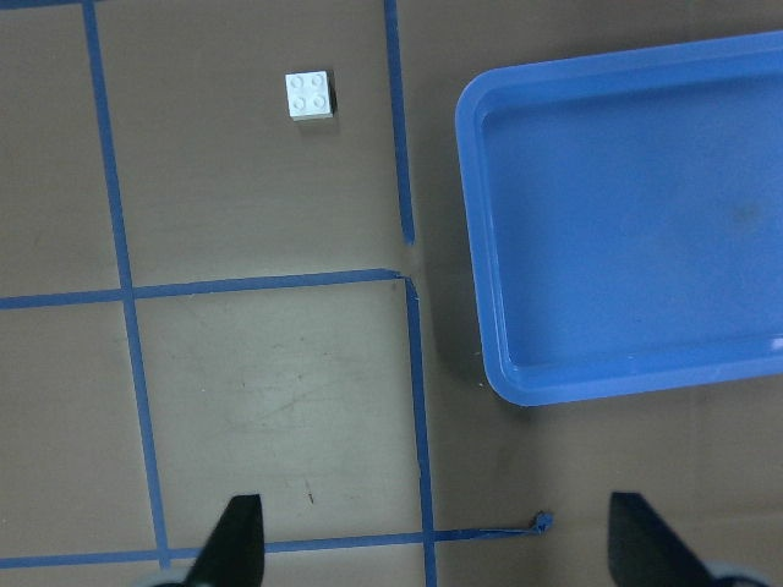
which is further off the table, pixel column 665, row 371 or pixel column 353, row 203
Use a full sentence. Of pixel column 665, row 371 and pixel column 353, row 203, pixel column 665, row 371 is higher.
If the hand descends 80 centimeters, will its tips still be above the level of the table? Nope.
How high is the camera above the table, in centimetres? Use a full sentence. The camera is 48.0 centimeters above the table.
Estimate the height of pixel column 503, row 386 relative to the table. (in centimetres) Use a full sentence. Measured up from the table, pixel column 503, row 386 is at 3.2 centimeters.
